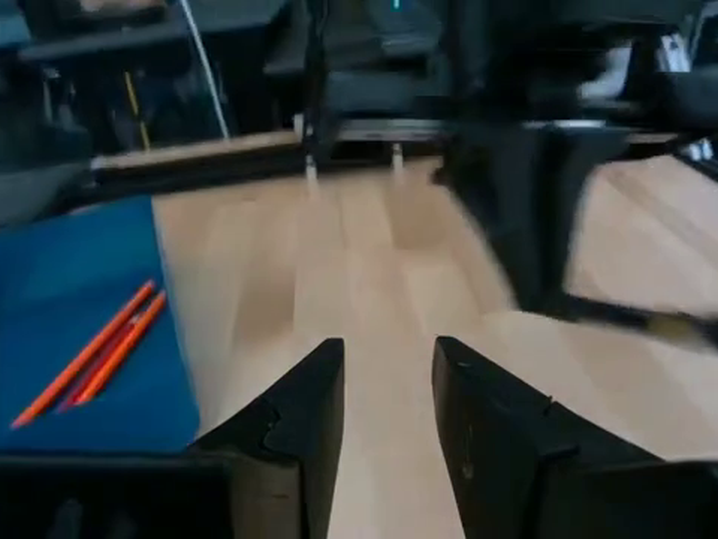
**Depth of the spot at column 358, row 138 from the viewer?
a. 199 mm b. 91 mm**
a

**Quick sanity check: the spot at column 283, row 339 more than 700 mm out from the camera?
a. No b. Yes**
a

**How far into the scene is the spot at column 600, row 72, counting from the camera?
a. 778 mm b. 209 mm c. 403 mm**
b

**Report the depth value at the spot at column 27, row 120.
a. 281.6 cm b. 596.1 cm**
a

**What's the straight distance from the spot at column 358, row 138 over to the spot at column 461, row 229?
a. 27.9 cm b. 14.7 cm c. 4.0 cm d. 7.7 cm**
a

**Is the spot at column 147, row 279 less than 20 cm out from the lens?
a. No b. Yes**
a

